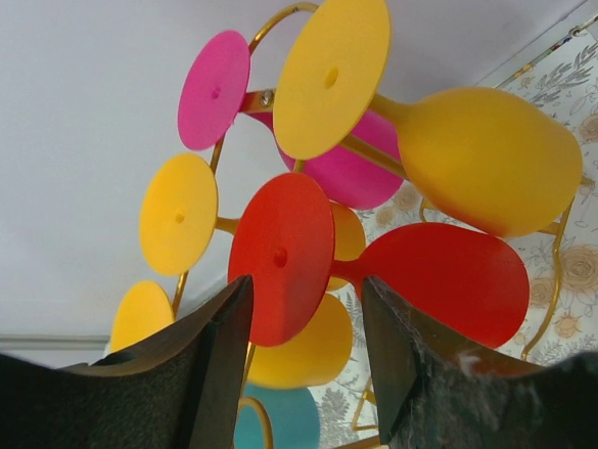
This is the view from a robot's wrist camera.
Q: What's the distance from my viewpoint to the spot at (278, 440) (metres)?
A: Roughly 0.307 m.
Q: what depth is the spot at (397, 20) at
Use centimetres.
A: Roughly 41.8 cm.
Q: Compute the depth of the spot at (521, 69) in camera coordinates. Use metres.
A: Roughly 0.464 m.
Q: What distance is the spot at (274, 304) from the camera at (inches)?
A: Roughly 6.6 in.
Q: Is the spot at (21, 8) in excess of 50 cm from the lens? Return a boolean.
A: False
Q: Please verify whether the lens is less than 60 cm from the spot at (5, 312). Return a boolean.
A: False
